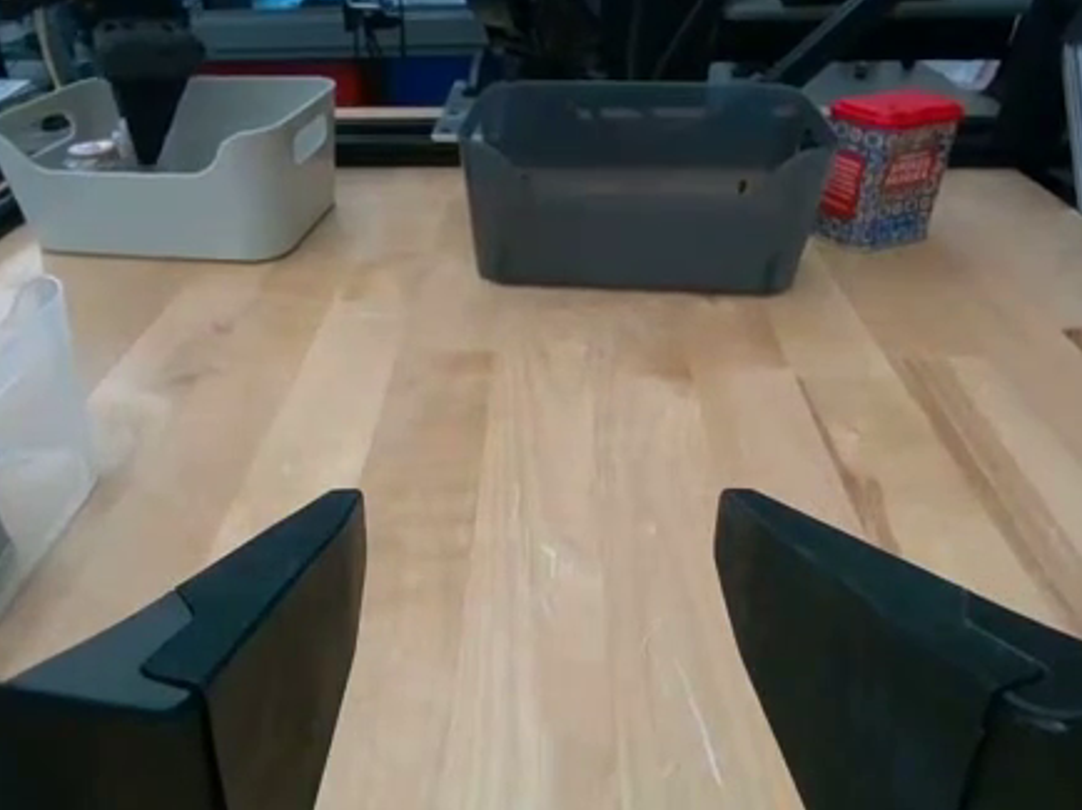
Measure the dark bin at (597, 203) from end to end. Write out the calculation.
Physical size ≈ 17.9 cm
Opposite edges: (469, 188), (821, 188)
Apparent size = 821 − 469 = 352 px
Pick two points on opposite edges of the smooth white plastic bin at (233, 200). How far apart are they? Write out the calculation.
Physical size ≈ 19.8 cm
Opposite edges: (3, 169), (332, 169)
Apparent size = 332 − 3 = 329 px
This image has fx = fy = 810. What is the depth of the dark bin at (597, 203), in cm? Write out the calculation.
Depth = focal length × physical size / apparent size = 810 × 17.9 / 352 = 41.2 cm
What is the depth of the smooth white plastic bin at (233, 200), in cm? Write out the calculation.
Depth = focal length × physical size / apparent size = 810 × 19.8 / 329 = 48.7 cm
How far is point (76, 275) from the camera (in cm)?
49.3
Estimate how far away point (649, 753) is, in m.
0.219
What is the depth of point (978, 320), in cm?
41.2
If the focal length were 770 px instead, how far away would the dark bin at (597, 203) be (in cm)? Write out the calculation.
Depth = focal length × physical size / apparent size = 770 × 17.9 / 352 = 39.2 cm
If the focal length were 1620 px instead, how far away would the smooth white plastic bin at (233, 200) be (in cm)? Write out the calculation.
Depth = focal length × physical size / apparent size = 1620 × 19.8 / 329 = 97.5 cm
